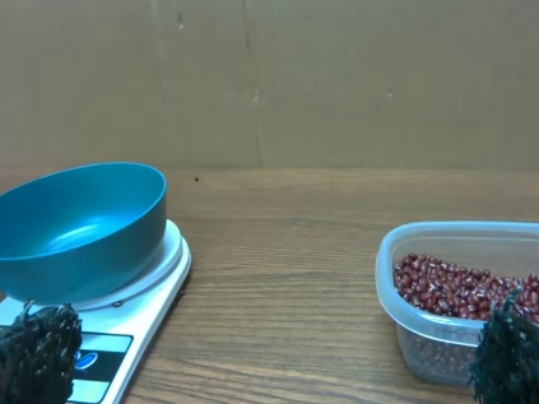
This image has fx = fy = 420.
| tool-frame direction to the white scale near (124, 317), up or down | down |
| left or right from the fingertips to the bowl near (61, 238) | left |
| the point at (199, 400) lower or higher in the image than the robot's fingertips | lower |
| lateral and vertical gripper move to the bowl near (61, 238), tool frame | 22.5 centimetres to the left, 15.7 centimetres down |
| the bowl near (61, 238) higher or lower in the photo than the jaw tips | higher |
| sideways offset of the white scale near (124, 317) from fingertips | 13.2 centimetres to the left |
